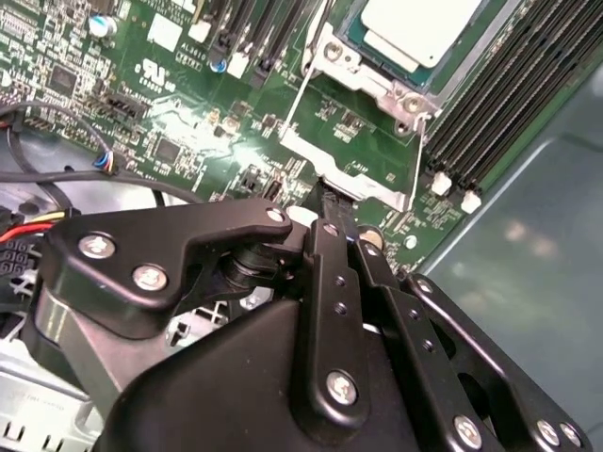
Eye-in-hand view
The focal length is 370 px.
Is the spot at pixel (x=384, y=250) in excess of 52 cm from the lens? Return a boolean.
false
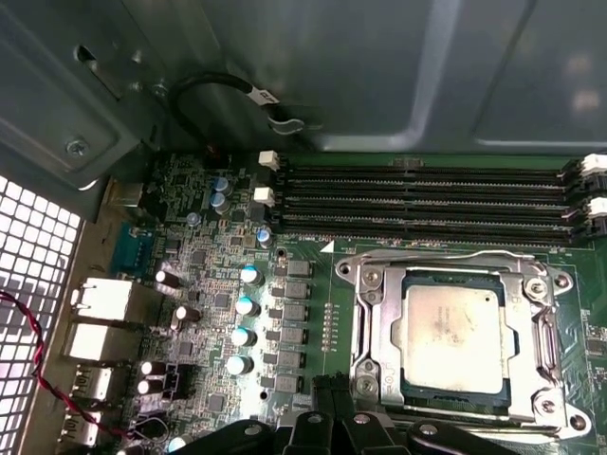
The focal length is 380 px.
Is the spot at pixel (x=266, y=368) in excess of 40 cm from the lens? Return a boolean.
false
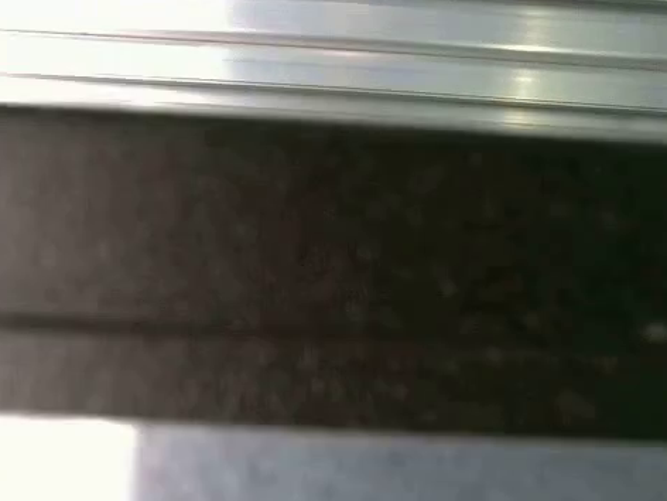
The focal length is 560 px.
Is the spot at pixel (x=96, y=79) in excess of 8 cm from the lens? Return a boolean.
true
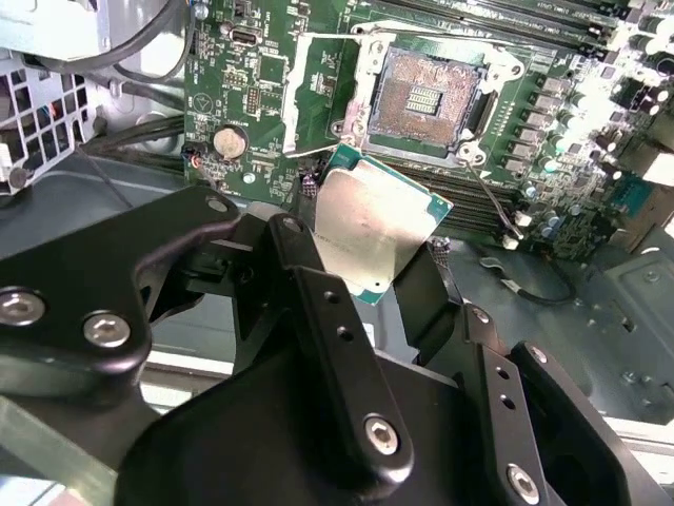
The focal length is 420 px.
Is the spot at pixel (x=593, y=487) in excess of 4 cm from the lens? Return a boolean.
true
